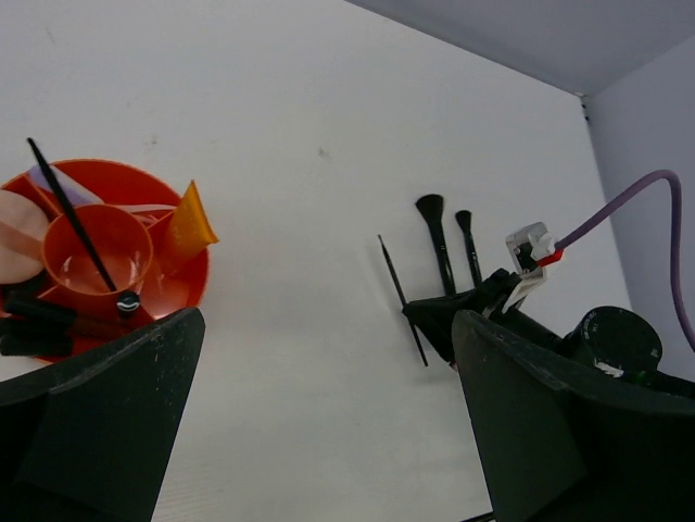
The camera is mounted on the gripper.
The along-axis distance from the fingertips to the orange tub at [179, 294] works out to 13.3 centimetres.
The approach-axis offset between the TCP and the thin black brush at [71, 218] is 10.4 centimetres.
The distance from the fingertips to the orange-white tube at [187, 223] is 18.0 centimetres.
